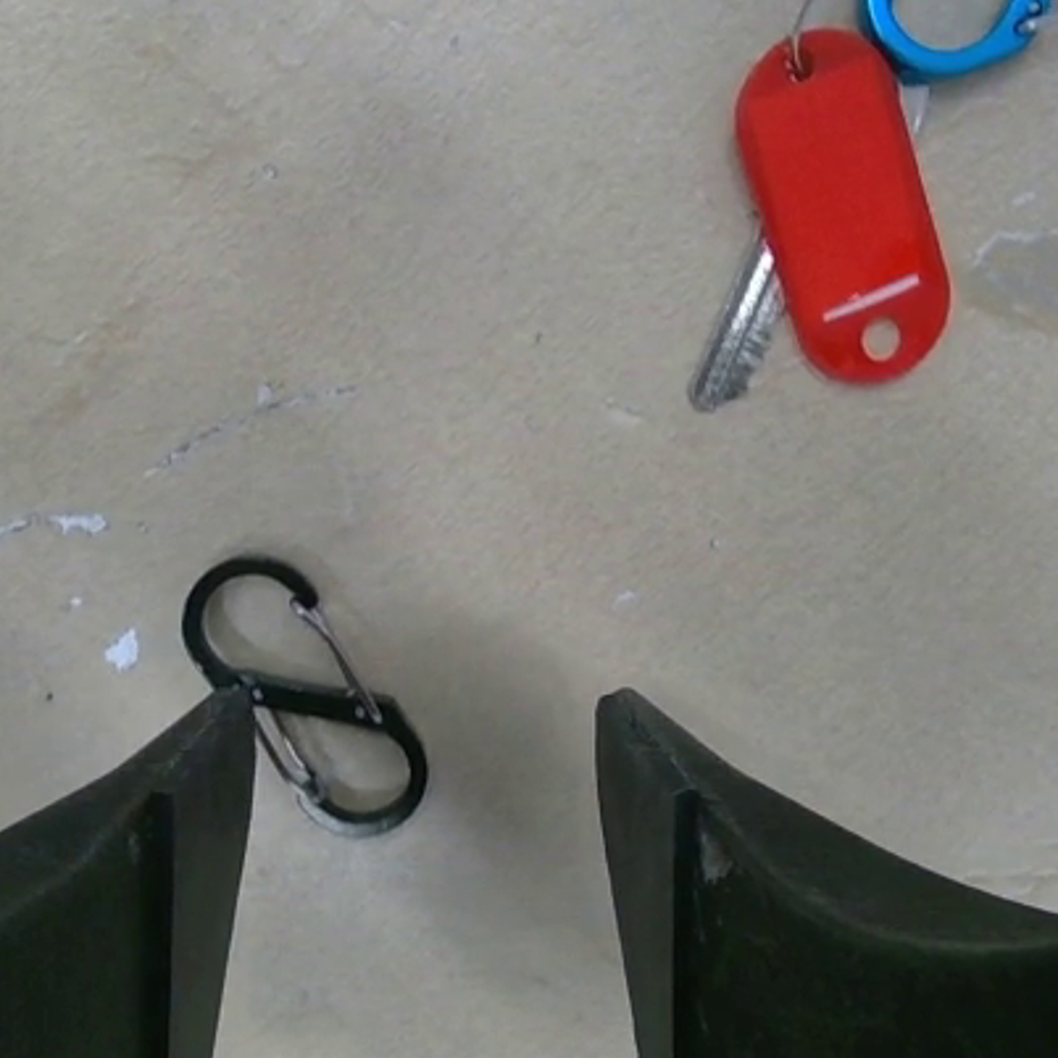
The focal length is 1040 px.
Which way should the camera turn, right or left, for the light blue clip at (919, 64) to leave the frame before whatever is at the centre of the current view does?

left

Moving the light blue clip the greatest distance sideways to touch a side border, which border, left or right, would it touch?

left

